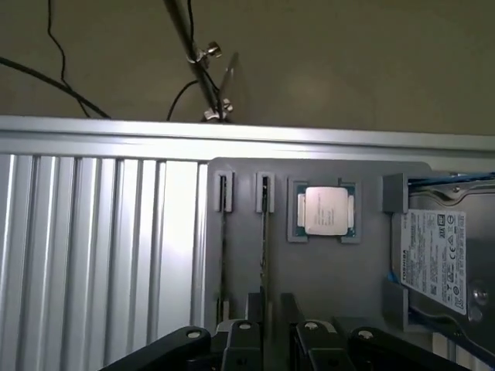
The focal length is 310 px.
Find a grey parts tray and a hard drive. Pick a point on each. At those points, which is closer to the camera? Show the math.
Grey parts tray: pixel (334, 274), depth ~ 27.4 cm
Hard drive: pixel (444, 237), depth ~ 19.7 cm
Comparison: 19.7 < 27.4
Closer: hard drive
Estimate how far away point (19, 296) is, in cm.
28.6
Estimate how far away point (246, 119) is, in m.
1.177
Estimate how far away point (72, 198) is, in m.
0.292
